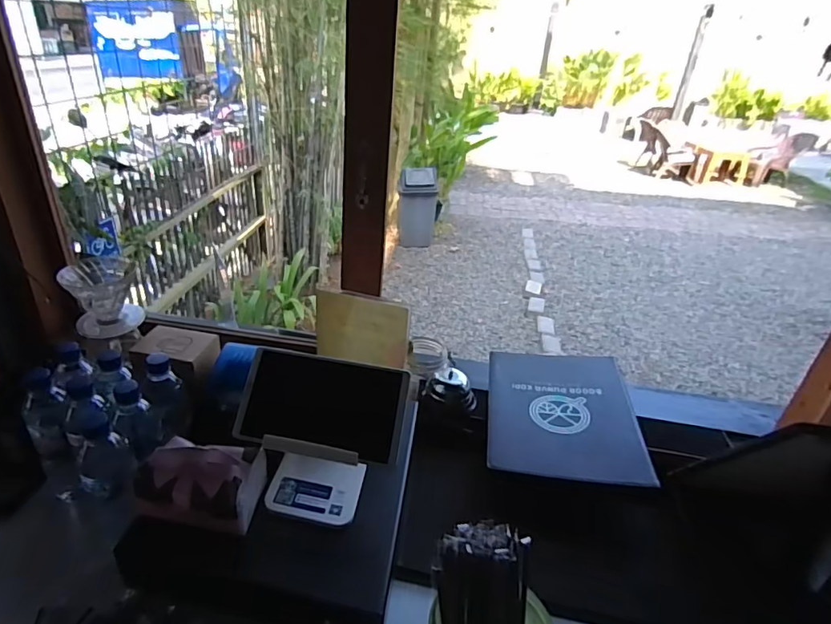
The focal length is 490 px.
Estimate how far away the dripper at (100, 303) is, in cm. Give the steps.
Opposite edges: (56, 276), (133, 276)
Real size ≈ 12.5 cm
Apparent size = 133 − 56 = 77 px
Depth = focal length × real size / apparent size = 490 × 12.5 / 77 = 79.5 cm
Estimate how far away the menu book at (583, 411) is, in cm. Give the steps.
Opposite edges: (486, 464), (653, 465)
Real size ≈ 29.1 cm
Apparent size = √((653 − 486)² + (465 − 464)²) = 167 px
Depth = focal length × real size / apparent size = 490 × 29.1 / 167 = 85.4 cm
